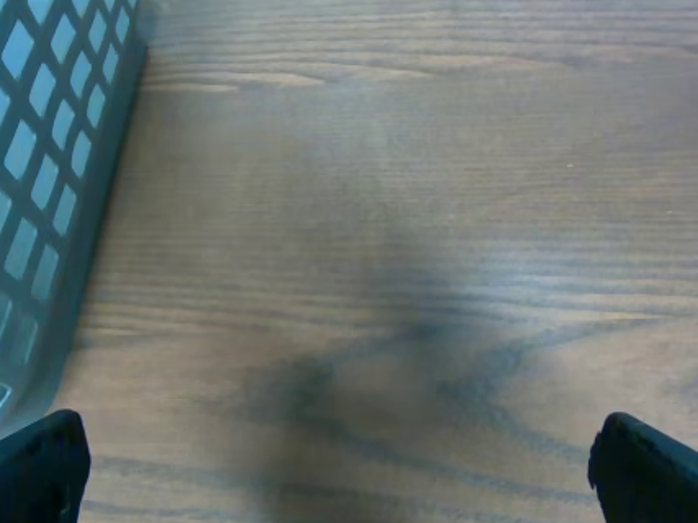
* **the surface at column 445, row 23–the surface at column 646, row 510 distance (millimeters):** 368
* **lens-to-surface at column 638, row 257 distance (millimeters):** 282
* **farther item, the surface at column 162, row 180 vs the surface at column 381, row 417:** surface at column 162, row 180
